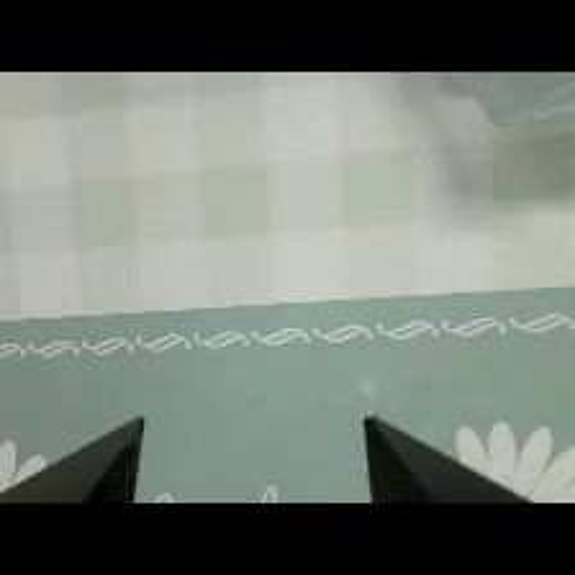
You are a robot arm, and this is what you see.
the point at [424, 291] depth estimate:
32 cm
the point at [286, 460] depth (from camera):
34 cm
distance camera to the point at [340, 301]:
33 cm
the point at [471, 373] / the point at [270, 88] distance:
19 cm
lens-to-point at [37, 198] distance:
35 cm
